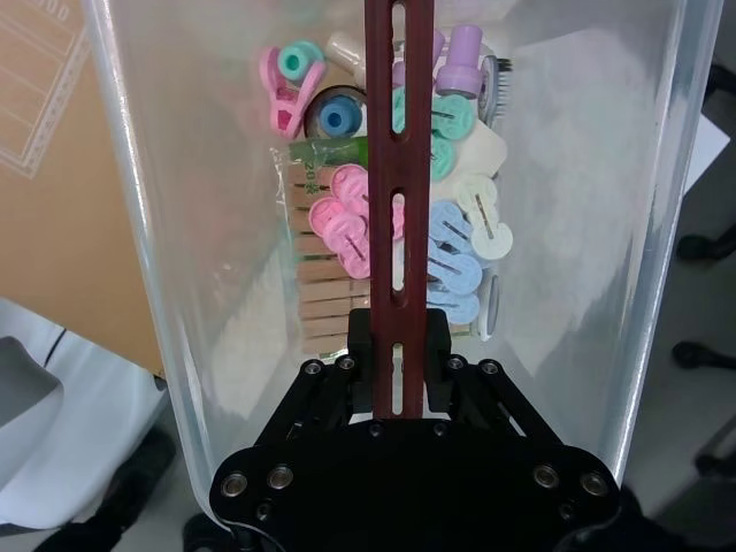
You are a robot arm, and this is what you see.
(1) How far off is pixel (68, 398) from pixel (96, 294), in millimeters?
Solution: 344 mm
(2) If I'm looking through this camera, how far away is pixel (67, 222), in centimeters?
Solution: 45.2 cm
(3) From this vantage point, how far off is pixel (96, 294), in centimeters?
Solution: 47.7 cm
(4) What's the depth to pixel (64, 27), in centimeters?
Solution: 39.6 cm
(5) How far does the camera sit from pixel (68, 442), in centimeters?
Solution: 79.1 cm
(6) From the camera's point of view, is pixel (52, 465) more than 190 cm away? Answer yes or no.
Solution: no
